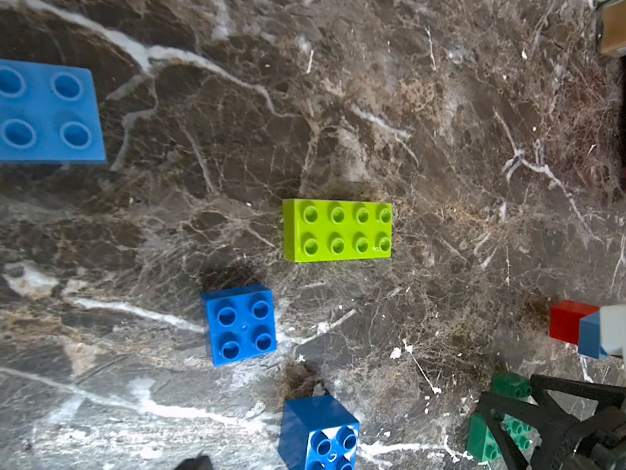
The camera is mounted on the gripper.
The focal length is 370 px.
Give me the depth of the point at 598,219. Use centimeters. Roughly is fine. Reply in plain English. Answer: The point at 598,219 sits 36 centimeters from the camera.
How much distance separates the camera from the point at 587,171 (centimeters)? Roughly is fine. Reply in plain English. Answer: The range from the camera to the point at 587,171 is 35 centimeters.
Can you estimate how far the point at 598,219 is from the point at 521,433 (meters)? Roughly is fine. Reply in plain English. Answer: From the point at 521,433 to the point at 598,219 it is 0.25 meters.
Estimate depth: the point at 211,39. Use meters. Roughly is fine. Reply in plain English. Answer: The depth of the point at 211,39 is 0.20 meters.
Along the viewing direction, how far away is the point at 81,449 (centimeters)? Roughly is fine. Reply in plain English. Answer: The z-distance from the camera to the point at 81,449 is 19 centimeters.
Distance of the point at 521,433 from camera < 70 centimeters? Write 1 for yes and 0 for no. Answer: 1
